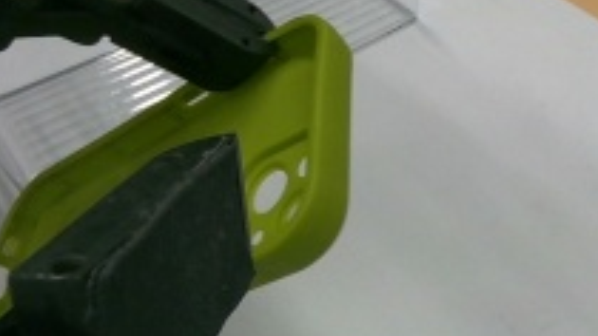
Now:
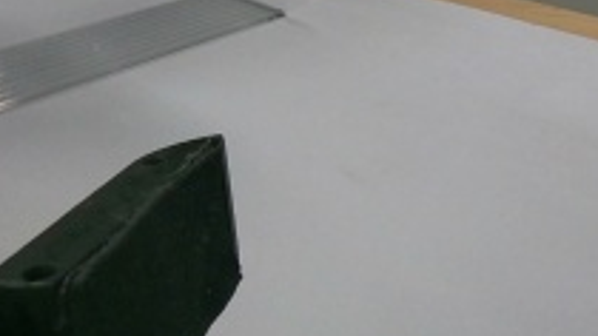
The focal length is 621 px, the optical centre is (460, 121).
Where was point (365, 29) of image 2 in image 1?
[506, 57]
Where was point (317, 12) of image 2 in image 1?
[450, 14]
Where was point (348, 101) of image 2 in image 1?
[499, 191]
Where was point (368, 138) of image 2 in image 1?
[525, 262]
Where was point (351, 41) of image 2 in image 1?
[493, 78]
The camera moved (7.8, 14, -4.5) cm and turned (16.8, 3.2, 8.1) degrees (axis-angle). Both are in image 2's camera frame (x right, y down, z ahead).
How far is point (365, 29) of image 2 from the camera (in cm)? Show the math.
In image 1: (506, 57)
Lens distortion: small
Without the rotation = (506, 57) rotated by (-16.8, -3.2, -8.1) degrees = (475, 237)
Disparity in y = 237 - 29 = 208 px
Pixels from centre = 237 - 121 = 116 px
Depth = (focal length * move down - pixels from centre * move ahead) / disparity = (621 * 14 - 116 * (-4.5)) / 208 = (8694 - (-522)) / 208 = 9216 / 208 = 44.3 cm
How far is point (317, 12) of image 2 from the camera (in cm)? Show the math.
In image 1: (450, 14)
Lens distortion: small
Without the rotation = (450, 14) rotated by (-16.8, -3.2, -8.1) degrees = (413, 202)
Disparity in y = 202 - 12 = 190 px
Pixels from centre = 202 - 121 = 81 px
Depth = (focal length * move down - pixels from centre * move ahead) / disparity = (621 * 14 - 81 * (-4.5)) / 190 = (8694 - (-364.5)) / 190 = 9058.5 / 190 = 47.7 cm
